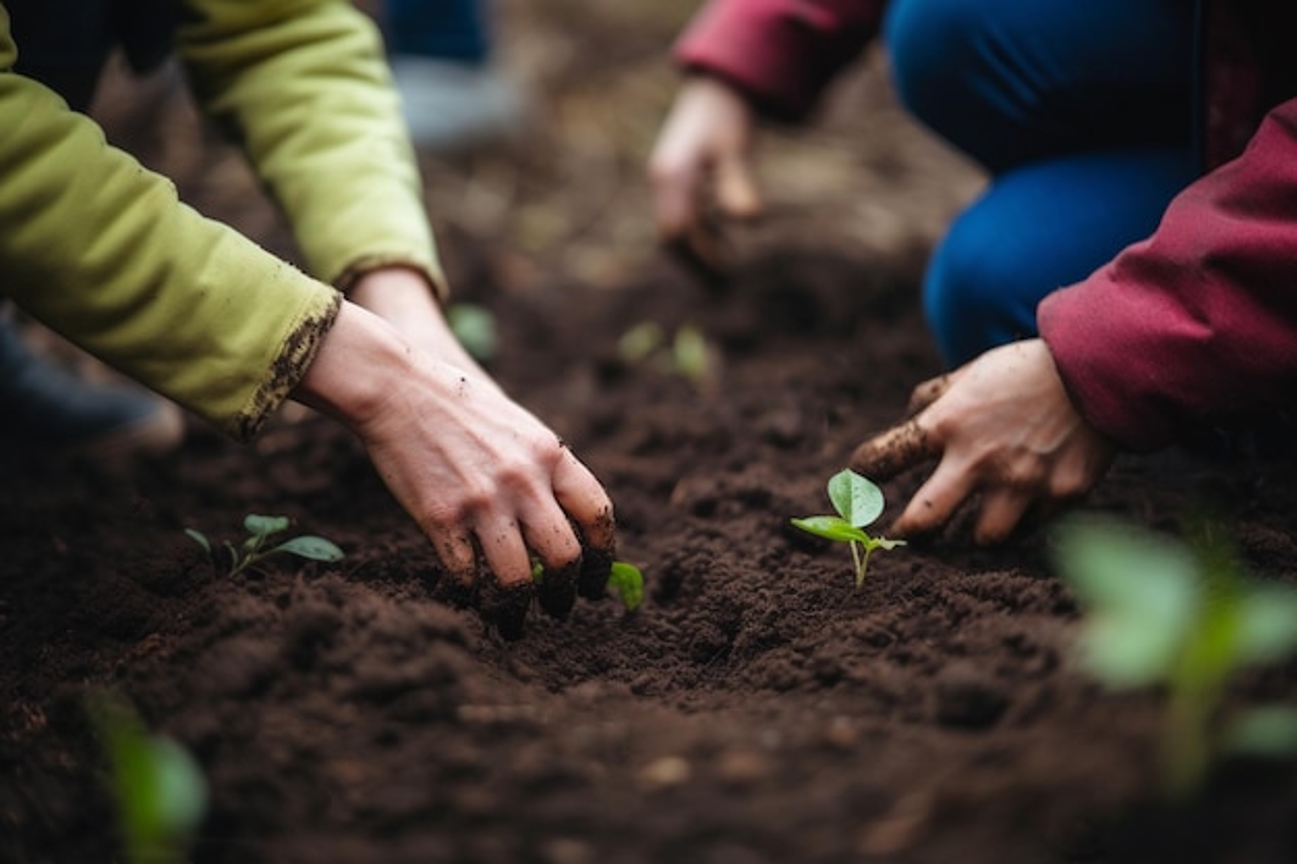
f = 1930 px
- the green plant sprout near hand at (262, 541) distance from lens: 35 inches
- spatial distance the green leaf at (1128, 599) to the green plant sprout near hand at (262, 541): 17 inches
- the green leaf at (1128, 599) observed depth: 25 inches
